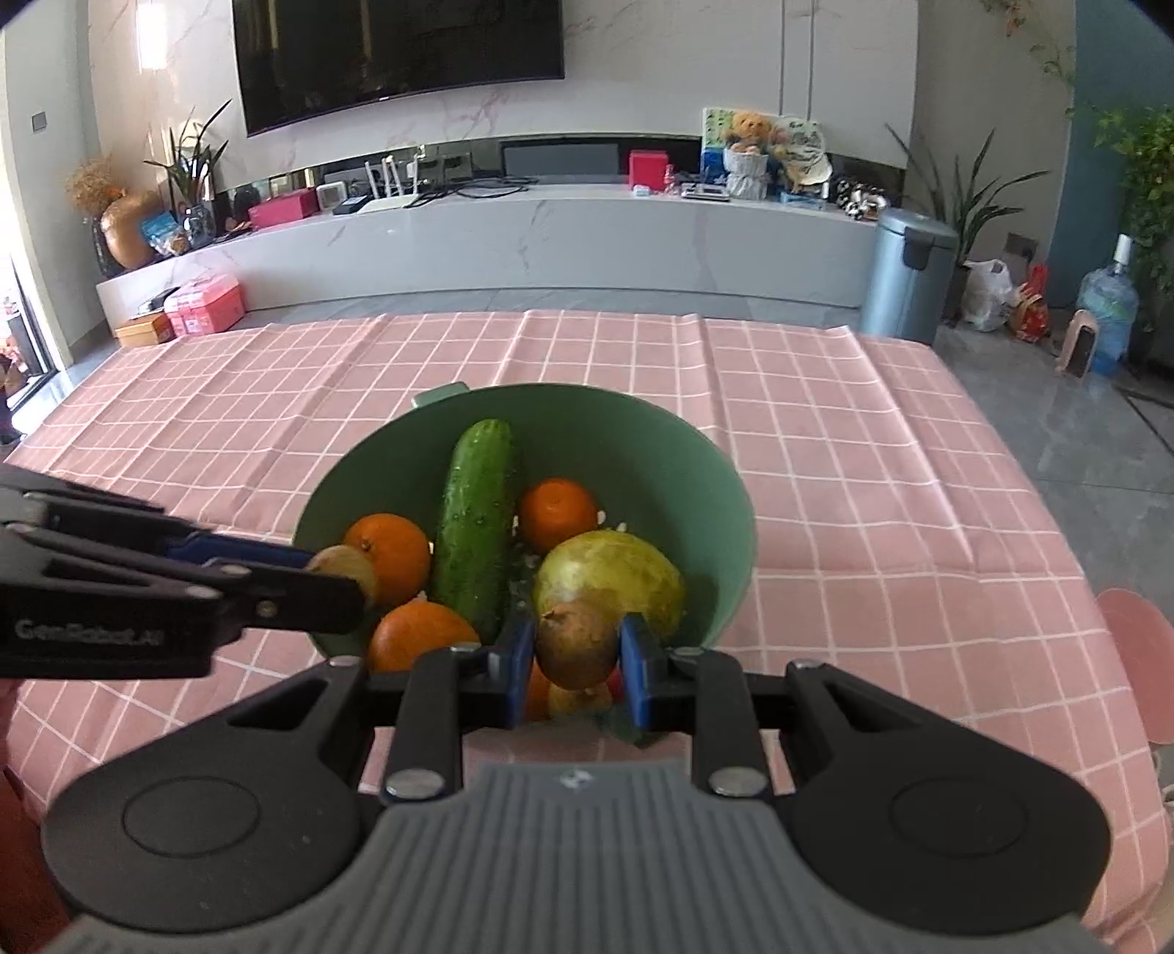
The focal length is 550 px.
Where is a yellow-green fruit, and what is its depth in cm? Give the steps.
Position in the image: (613, 571)
Endpoints: (541, 564), (684, 595)
Apparent size = √((684 − 541)² + (595 − 564)²) = 146 px
Physical size ≈ 6.3 cm
Distance = focal length × physical size ÷ apparent size = 550 × 6.3 ÷ 146 = 23.7 cm
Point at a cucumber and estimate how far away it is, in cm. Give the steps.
Position in the image: (470, 561)
Endpoints: (438, 524), (510, 534)
Apparent size = √((510 − 438)² + (534 − 524)²) = 73 px
Physical size ≈ 3.4 cm
Distance = focal length × physical size ÷ apparent size = 550 × 3.4 ÷ 73 = 25.6 cm
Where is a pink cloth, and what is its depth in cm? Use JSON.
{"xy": [915, 561], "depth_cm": 28.7}
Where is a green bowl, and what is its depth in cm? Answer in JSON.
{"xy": [658, 478], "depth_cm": 28.1}
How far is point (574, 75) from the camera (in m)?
1.376
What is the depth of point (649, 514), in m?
0.291
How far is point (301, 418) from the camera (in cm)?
42.3
